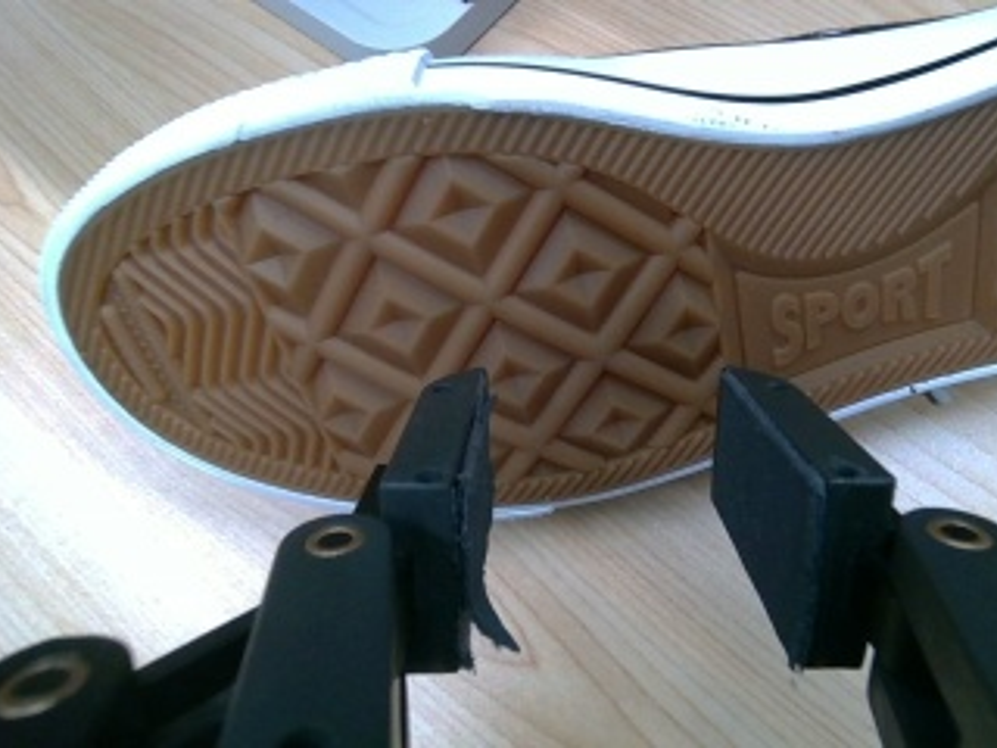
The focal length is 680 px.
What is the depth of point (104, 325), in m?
0.129
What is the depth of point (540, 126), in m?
0.106
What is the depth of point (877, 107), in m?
0.114
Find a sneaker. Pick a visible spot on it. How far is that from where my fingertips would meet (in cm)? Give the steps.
Where the fingertips would meet: pixel (600, 413), depth ≈ 11.2 cm
Sneaker: pixel (880, 213), depth ≈ 12.1 cm
Forward = object depth - fingertip depth = 12.1 - 11.2 = 0.9 cm
Right of the fingertips ≈ 5.1 cm
Down from the fingertips ≈ -3.5 cm
Total distance = √(forward² + right² + down²) = √(0.9² + 5.1² + (-3.5)²) = 6.3 cm
